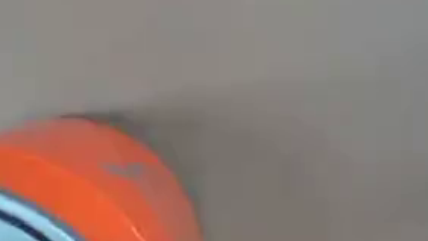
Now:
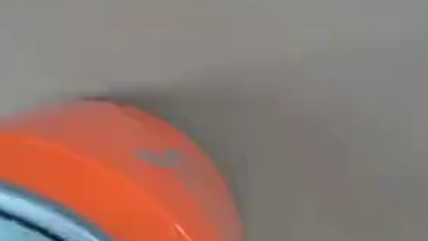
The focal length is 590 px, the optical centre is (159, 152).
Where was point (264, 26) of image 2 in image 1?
[227, 57]
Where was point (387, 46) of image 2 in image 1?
[334, 78]
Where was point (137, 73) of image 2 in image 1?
[114, 94]
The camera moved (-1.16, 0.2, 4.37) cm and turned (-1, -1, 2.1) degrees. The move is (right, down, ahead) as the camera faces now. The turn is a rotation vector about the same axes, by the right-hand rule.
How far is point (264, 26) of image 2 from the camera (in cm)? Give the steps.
In image 1: (227, 57)
Lens distortion: small
With the camera's turn undone = (227, 57) rotated by (1, 1, -2.1) degrees = (234, 44)
Disparity in x = 234 - 264 = -30 px
Pixels from centre = 234 - 159 = 75 px
Depth = (focal length * move right - pixels from centre * move ahead) / disparity = (590 * (-1.16) - 75 * 4.37) / (-30) = (-684.4 - 327.75) / (-30) = -1012.15 / (-30) = 33.7 cm
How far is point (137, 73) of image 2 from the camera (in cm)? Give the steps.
In image 1: (114, 94)
Lens distortion: small
With the camera's turn undone = (114, 94) rotated by (1, 1, -2.1) degrees = (122, 85)
Disparity in x = 122 - 137 = -15 px
Pixels from centre = 122 - 159 = -37 px
Depth = (focal length * move right - pixels from centre * move ahead) / disparity = (590 * (-1.16) - (-37) * 4.37) / (-15) = (-684.4 - (-161.69)) / (-15) = -522.71 / (-15) = 34.8 cm
